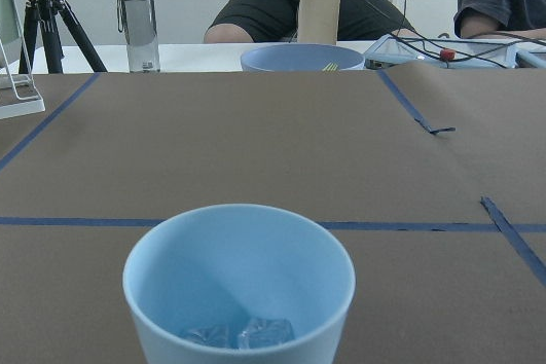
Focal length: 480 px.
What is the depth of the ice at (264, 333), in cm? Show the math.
Actual size ~ 2.3 cm
Opposite edges: (239, 333), (293, 333)
Apparent size = 293 - 239 = 54 px
Distance from the camera = focal length * actual size / apparent size = 480 * 2.3 / 54 = 20.4 cm
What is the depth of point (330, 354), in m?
0.153
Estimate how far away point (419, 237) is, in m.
0.321
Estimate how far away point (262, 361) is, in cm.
13.3
